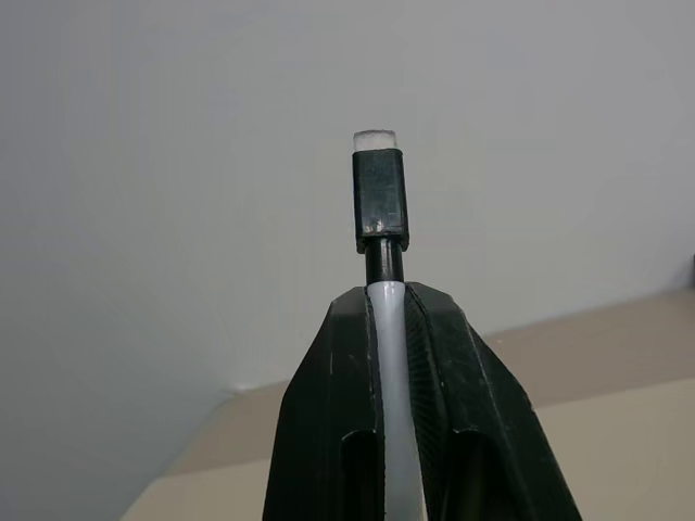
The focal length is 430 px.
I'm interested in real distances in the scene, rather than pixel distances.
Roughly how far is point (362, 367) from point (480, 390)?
1.8 centimetres

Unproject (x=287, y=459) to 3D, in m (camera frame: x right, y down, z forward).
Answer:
(-0.008, 0.027, 0.058)

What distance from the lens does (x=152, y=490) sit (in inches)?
17.28

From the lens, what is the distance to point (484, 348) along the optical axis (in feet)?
0.23

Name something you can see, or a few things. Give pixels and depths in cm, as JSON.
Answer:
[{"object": "white-bodied marker", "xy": [391, 327], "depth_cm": 9.4}]

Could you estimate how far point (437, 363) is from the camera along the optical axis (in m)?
0.07

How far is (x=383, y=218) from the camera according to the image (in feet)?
0.36

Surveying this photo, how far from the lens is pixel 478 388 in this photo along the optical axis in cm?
6.3

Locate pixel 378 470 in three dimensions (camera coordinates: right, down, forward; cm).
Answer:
(0.4, 2.9, 6.0)

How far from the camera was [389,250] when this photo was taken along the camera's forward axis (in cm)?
10.7

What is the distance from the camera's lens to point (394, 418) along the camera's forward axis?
83mm

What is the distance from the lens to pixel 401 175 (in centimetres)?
11.6
